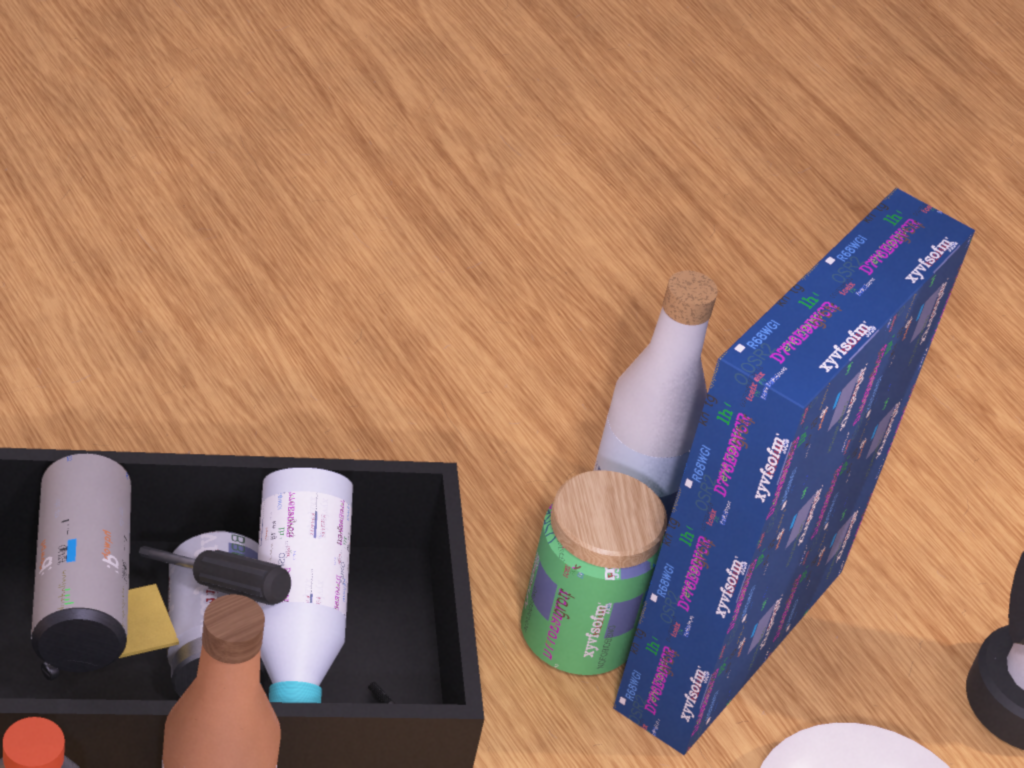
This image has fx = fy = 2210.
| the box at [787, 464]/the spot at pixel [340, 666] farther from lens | The spot at pixel [340, 666]. |
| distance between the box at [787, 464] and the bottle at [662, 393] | 0.2 metres. |
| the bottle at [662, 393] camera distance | 1.3 metres. |
